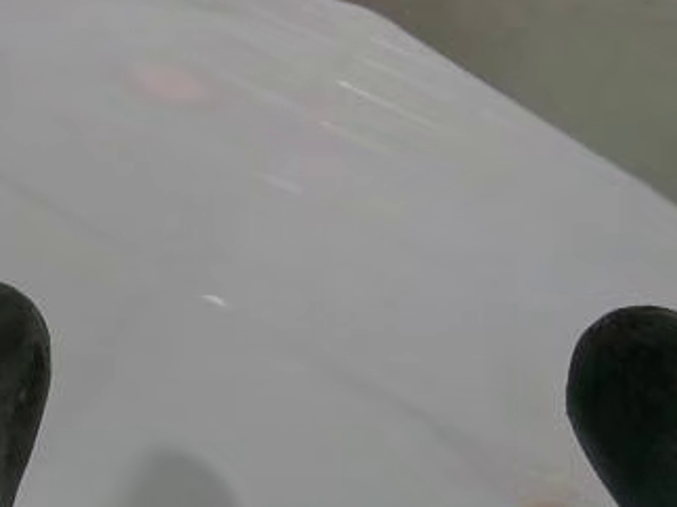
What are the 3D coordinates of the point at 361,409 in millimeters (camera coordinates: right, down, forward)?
(6, 40, 219)

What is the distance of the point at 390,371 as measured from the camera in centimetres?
24.1

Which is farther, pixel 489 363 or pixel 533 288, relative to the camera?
pixel 533 288

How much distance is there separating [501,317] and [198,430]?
144mm

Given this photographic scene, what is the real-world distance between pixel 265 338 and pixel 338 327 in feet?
0.093

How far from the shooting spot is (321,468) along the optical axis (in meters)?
0.193

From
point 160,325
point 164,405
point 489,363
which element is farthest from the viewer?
point 489,363

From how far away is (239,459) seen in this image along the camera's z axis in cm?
18.4

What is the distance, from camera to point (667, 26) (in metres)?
0.954

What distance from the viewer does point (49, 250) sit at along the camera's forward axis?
0.751 feet

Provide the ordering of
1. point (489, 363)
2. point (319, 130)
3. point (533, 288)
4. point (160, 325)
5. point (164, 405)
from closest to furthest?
1. point (164, 405)
2. point (160, 325)
3. point (489, 363)
4. point (533, 288)
5. point (319, 130)

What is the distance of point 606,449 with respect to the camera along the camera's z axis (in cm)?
9.9

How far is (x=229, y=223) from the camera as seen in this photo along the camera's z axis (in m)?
0.287

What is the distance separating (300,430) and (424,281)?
0.114 metres

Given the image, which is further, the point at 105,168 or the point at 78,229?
the point at 105,168

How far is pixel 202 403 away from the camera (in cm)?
19.6

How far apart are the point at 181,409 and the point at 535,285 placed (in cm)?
18.7

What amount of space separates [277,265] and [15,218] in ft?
0.272

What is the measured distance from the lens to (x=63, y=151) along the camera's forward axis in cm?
28.8

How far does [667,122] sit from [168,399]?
0.873m

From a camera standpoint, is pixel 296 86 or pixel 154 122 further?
pixel 296 86

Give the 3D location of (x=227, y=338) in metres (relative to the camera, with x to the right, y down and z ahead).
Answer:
(-0.029, 0.023, 0.225)

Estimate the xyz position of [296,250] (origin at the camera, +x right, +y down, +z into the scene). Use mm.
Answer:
(-14, -1, 288)
